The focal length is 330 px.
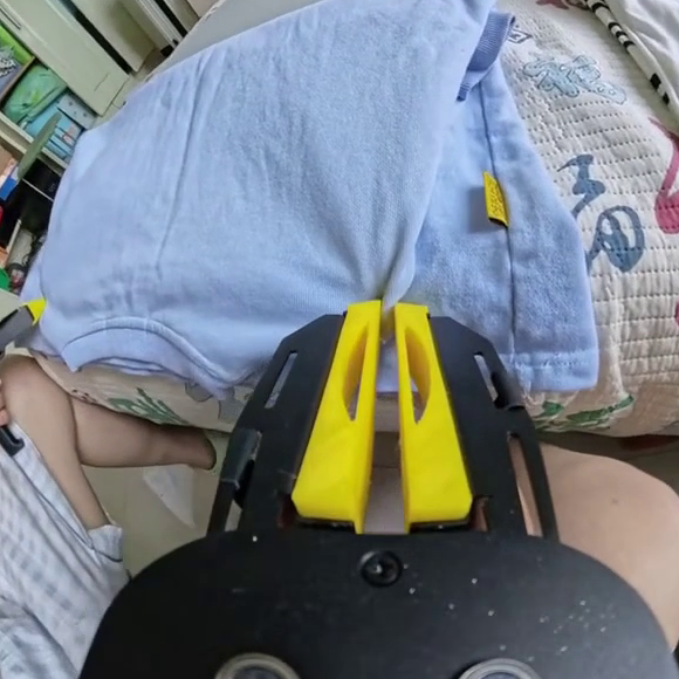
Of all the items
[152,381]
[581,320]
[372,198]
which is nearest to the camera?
[581,320]

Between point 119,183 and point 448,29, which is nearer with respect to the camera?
point 448,29

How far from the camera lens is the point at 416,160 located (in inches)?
9.08

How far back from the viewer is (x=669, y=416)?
0.730 ft

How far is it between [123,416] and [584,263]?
839 mm

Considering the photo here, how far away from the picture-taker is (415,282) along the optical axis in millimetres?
228

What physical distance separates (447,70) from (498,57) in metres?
0.112

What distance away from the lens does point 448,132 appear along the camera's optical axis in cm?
25.4

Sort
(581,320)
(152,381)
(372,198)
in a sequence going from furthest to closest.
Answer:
1. (152,381)
2. (372,198)
3. (581,320)

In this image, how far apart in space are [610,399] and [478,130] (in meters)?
0.275

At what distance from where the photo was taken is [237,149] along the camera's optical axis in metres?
0.326

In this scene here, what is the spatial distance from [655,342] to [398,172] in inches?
9.87

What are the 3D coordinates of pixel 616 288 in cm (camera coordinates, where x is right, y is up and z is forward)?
(19.9, 3.5, 18.4)

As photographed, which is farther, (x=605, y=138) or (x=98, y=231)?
(x=98, y=231)

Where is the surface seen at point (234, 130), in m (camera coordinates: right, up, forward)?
(-0.129, 0.237, 0.332)

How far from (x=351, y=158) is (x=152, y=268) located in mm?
229

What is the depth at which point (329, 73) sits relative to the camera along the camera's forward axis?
281 mm

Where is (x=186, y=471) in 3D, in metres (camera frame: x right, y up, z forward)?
(-0.553, -0.465, 1.084)

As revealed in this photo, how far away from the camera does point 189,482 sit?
1083mm

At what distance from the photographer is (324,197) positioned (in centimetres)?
26.7

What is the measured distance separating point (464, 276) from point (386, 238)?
6.4 cm

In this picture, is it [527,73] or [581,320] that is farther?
[527,73]

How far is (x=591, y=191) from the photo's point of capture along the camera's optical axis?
0.653ft
